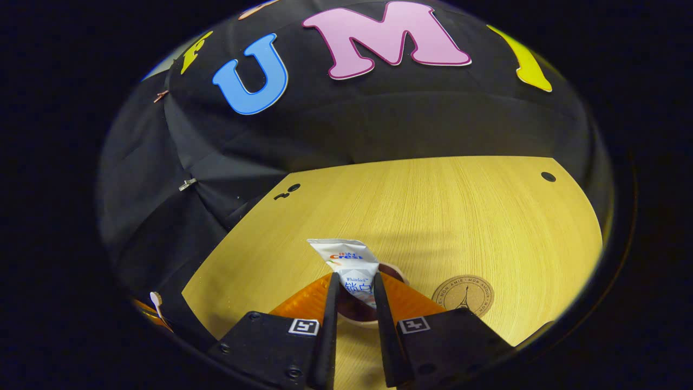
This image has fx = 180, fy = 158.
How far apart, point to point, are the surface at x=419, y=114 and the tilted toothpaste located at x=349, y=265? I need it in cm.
45.6 centimetres
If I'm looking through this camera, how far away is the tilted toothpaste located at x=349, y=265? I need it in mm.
133 millimetres
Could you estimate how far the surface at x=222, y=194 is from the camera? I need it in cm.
73.2 centimetres
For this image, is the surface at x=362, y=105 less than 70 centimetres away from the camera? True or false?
true
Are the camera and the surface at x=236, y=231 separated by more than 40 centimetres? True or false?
true
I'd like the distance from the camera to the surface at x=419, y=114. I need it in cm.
38.9 centimetres
